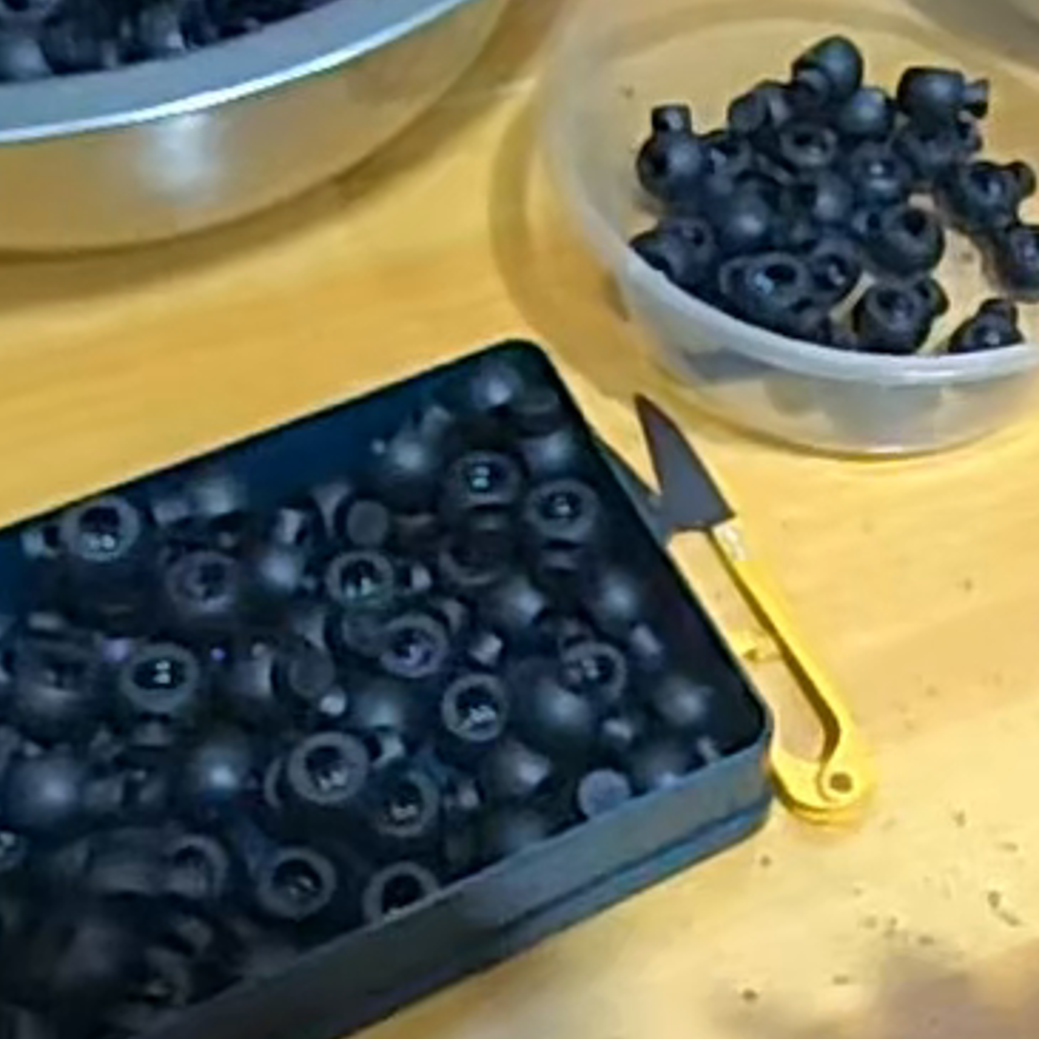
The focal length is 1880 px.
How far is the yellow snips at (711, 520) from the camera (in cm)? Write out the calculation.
Opposite edges: (644, 395), (846, 820)
Actual size ≈ 9.6 cm
Size in pixels = sqrt((846 - 644)^2 + (820 - 395)^2) = 471 px
Depth = focal length * actual size / size in pixels = 1880 * 9.6 / 471 = 38.3 cm
